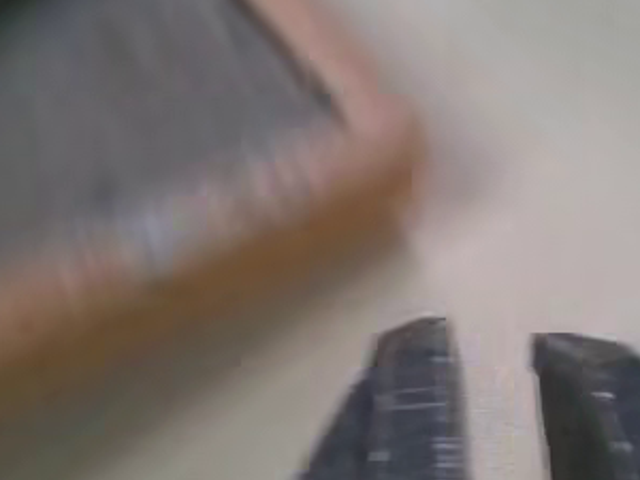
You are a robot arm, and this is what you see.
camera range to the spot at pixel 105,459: 0.16 meters
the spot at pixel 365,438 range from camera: 0.07 meters
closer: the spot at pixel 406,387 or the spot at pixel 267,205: the spot at pixel 406,387
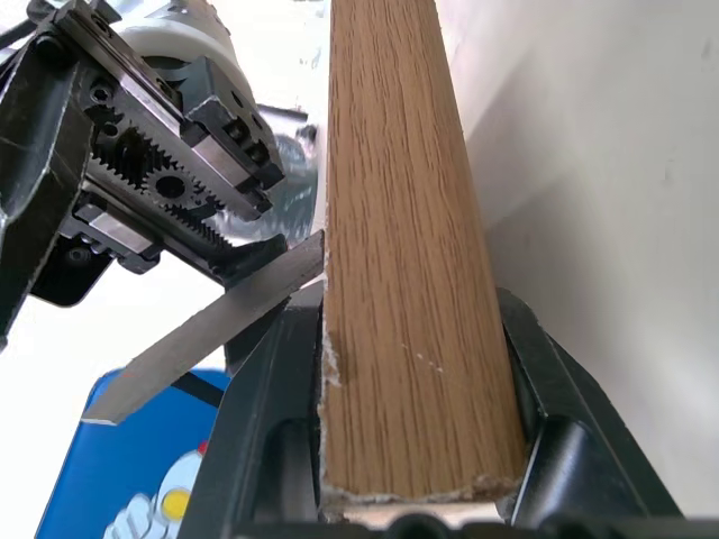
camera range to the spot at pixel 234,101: 0.13 meters
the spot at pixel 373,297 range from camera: 0.07 meters
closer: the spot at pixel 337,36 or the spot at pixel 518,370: the spot at pixel 518,370
